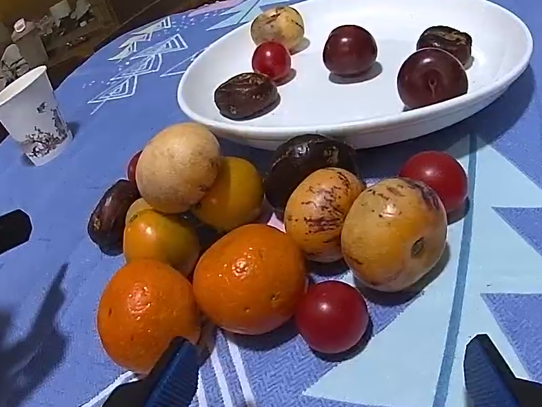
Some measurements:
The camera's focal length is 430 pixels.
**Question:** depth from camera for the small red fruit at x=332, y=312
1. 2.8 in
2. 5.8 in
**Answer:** 2

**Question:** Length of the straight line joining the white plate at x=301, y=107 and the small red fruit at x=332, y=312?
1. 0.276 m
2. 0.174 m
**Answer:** 2

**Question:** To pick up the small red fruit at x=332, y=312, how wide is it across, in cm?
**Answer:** 2.6 cm

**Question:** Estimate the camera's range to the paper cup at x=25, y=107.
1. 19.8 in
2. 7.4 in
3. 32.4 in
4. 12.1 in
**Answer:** 4

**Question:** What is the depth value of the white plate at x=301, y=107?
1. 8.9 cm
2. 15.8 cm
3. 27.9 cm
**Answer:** 3

